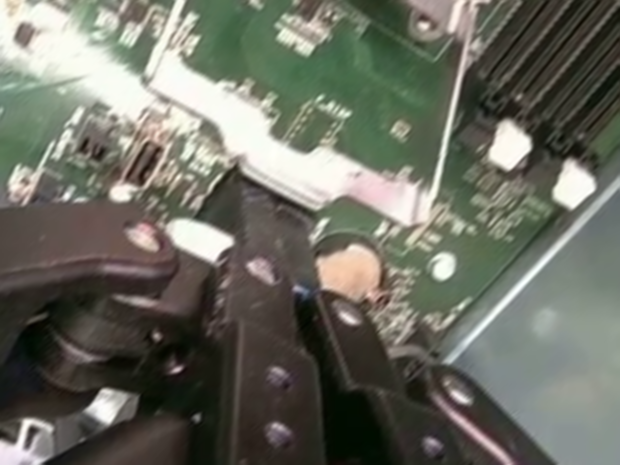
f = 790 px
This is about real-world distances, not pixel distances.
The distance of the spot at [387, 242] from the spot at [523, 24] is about 6.5 cm.
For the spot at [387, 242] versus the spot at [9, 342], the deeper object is the spot at [387, 242].
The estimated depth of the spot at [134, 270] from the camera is 10.6 cm.
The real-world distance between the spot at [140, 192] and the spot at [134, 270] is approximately 10.3 cm.
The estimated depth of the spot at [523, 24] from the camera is 19.3 cm.
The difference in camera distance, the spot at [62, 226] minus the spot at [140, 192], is -10.3 cm.
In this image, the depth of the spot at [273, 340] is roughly 10.1 cm.
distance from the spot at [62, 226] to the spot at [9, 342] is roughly 1.8 cm
